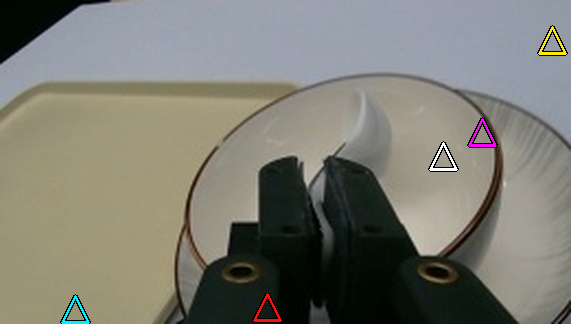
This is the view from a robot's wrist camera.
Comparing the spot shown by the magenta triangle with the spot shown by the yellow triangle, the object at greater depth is the spot shown by the yellow triangle.
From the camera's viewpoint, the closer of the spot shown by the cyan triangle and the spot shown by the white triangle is the spot shown by the white triangle.
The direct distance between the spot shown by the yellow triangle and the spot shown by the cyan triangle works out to 345 millimetres.
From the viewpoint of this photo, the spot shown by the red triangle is 64 millimetres away.
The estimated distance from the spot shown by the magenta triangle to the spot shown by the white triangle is 16 millimetres.
